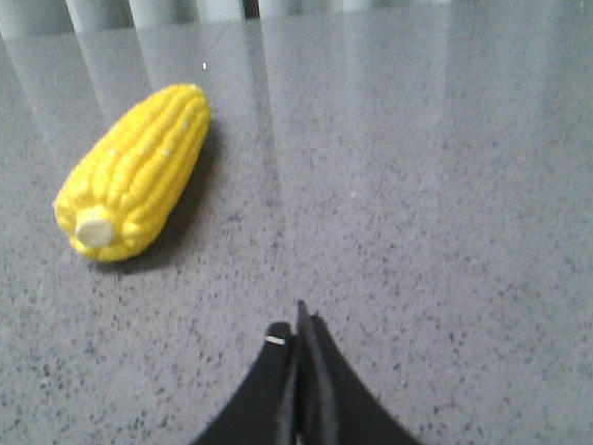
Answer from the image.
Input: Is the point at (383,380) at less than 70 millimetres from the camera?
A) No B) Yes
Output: A
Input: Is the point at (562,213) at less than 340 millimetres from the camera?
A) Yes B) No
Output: A
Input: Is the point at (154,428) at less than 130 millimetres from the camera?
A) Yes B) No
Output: B
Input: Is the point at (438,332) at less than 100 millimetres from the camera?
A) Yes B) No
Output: B
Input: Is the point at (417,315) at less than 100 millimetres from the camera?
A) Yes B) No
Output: B
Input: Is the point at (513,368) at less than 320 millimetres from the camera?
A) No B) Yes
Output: B
